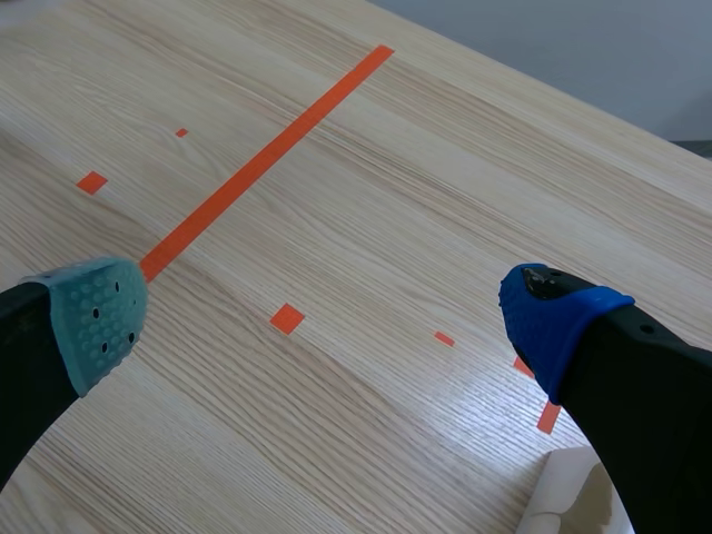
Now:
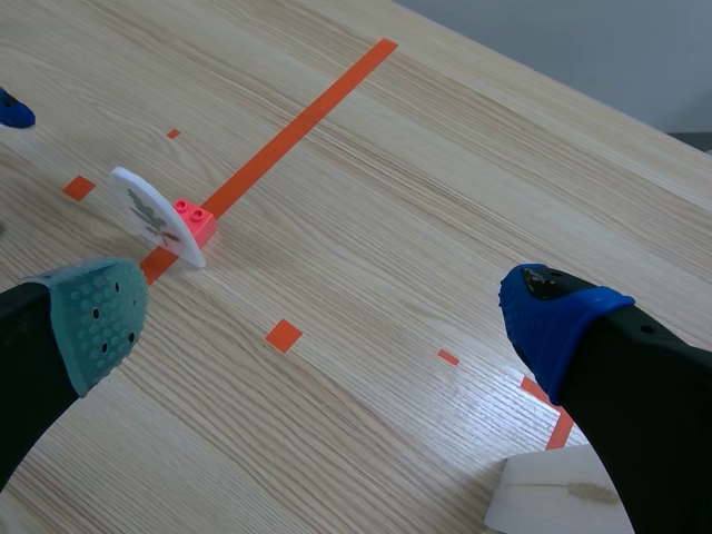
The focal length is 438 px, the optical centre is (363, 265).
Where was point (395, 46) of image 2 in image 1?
[391, 51]
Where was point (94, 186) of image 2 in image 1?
[106, 181]
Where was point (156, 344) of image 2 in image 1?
[166, 327]
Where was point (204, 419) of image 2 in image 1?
[212, 396]
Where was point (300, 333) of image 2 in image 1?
[303, 316]
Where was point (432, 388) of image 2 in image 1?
[429, 368]
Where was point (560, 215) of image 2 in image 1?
[549, 207]
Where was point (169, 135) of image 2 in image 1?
[178, 133]
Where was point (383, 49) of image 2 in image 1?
[380, 55]
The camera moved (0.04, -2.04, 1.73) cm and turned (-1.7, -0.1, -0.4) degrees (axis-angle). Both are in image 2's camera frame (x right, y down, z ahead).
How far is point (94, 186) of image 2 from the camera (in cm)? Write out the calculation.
Same point in image 1: (106, 181)
Lens distortion: small
Without the rotation = (106, 181) rotated by (1.7, 0.1, 0.4) degrees = (106, 166)
Parallax in y = 166 − 186 = -20 px
Pixels from centre = 166 − 265 = -99 px
Depth = (focal length × move down − pixels from centre × move ahead) ÷ parallax = (438 × (-2.04) − (-99) × 1.73) ÷ (-20) = (-893.52 − (-171.27)) ÷ (-20) = -722.25 ÷ (-20) = 36.1 cm
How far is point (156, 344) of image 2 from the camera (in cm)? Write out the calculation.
Same point in image 1: (166, 327)
Lens distortion: small
Without the rotation = (166, 327) rotated by (1.7, 0.1, 0.4) degrees = (167, 312)
Parallax in y = 312 − 344 = -32 px
Pixels from centre = 312 − 265 = 47 px
Depth = (focal length × move down − pixels from centre × move ahead) ÷ parallax = (438 × (-2.04) − 47 × 1.73) ÷ (-32) = (-893.52 − 81.31) ÷ (-32) = -974.83 ÷ (-32) = 30.5 cm
